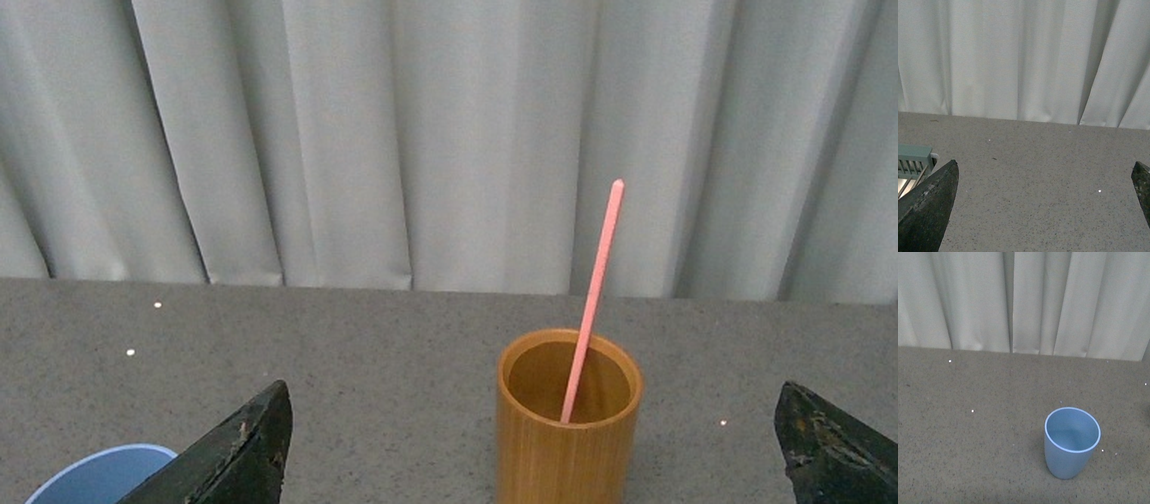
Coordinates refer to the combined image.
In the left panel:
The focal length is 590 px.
<question>Given the wrist camera frame, should the end effector be moved up or down to point directly at the blue cup at (x=81, y=498)? Tell me briefly.</question>
<answer>It's down.</answer>
<question>So is the orange-brown holder at (x=566, y=448) left of the fingers, or right of them? Tell me briefly.</question>
<answer>It's right for the orange-brown holder at (x=566, y=448).</answer>
<question>In the gripper's own coordinates, how far up or down is the orange-brown holder at (x=566, y=448) from its approach axis? No need to be exact. Tell me briefly.</question>
<answer>Jog 168mm down.</answer>
<question>Is the blue cup at (x=81, y=498) left or right of the gripper, and by how much? No need to be exact. Tell me briefly.</question>
<answer>217mm to the left, more or less.</answer>
<question>how far ahead along the gripper direction is the orange-brown holder at (x=566, y=448)
No need to be exact. Tell me briefly.</question>
<answer>That'd be 143mm.</answer>
